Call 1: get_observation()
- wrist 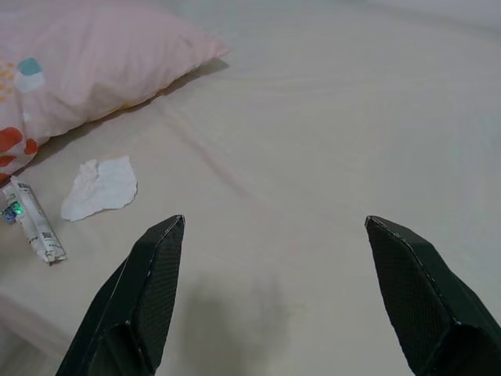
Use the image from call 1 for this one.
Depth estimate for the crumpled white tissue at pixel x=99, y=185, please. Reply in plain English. Along the camera's viewing axis, the crumpled white tissue at pixel x=99, y=185 is 44.2 cm out.
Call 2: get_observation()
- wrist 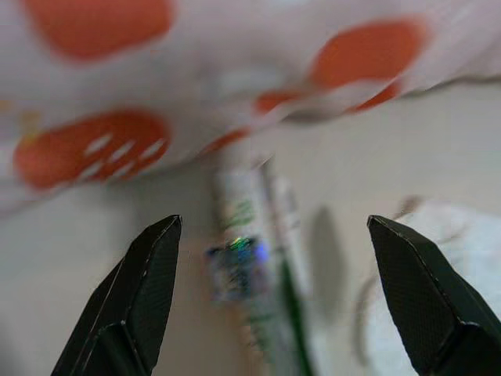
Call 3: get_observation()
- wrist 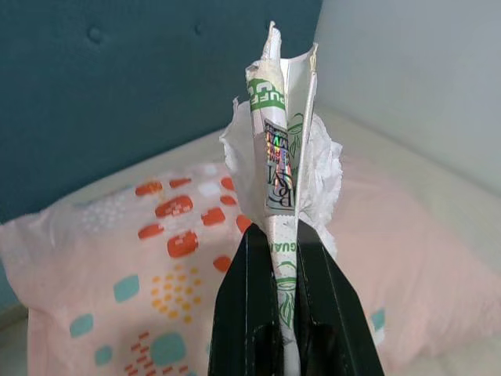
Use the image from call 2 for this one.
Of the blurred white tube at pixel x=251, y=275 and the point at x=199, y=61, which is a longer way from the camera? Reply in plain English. From the camera's viewpoint, the farther of the blurred white tube at pixel x=251, y=275 and the point at x=199, y=61 is the blurred white tube at pixel x=251, y=275.
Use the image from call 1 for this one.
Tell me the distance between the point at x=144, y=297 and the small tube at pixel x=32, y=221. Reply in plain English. As the crow flies, the point at x=144, y=297 to the small tube at pixel x=32, y=221 is 41.1 cm.
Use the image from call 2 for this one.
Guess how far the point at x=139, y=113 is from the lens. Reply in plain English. Along the camera's viewing axis, the point at x=139, y=113 is 9.7 cm out.
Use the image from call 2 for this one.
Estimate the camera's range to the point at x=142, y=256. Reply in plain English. The estimated depth of the point at x=142, y=256 from the camera is 8.0 cm.
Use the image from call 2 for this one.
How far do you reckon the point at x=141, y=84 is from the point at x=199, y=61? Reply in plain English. The straight-line distance between the point at x=141, y=84 and the point at x=199, y=61 is 1.7 cm.
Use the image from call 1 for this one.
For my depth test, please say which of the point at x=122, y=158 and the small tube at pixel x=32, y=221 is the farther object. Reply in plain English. Looking at the point at x=122, y=158 and the small tube at pixel x=32, y=221, the one further back is the point at x=122, y=158.
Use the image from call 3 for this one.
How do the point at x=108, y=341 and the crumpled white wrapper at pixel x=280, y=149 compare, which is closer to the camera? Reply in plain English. The nearer to the camera, of the point at x=108, y=341 and the crumpled white wrapper at pixel x=280, y=149, is the crumpled white wrapper at pixel x=280, y=149.
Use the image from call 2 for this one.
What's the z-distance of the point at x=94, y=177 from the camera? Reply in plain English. The camera is separated from the point at x=94, y=177 by 11.6 cm.
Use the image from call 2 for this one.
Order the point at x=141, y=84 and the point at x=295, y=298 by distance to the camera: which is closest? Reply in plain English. Comparing the point at x=141, y=84 and the point at x=295, y=298, the smaller distance from the camera belongs to the point at x=141, y=84.
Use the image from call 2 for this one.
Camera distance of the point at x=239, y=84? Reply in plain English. From the lens, the point at x=239, y=84 is about 9.6 cm away.
